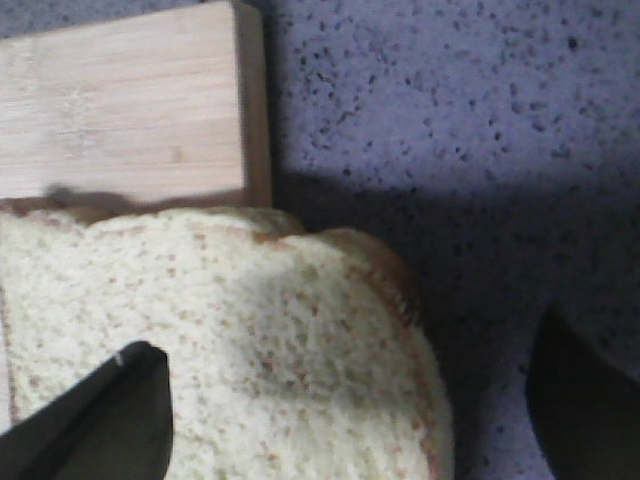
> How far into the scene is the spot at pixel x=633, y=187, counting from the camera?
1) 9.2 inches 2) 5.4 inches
2
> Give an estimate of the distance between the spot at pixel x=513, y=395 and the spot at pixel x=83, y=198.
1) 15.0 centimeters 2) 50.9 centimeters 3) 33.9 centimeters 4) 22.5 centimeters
1
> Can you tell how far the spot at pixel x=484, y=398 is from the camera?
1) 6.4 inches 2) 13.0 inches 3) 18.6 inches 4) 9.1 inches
1
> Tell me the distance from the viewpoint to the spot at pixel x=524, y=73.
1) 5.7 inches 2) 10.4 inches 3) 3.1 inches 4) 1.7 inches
1
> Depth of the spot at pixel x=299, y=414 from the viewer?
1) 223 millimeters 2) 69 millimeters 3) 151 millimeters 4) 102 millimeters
3
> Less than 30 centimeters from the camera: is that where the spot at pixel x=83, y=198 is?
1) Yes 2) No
1
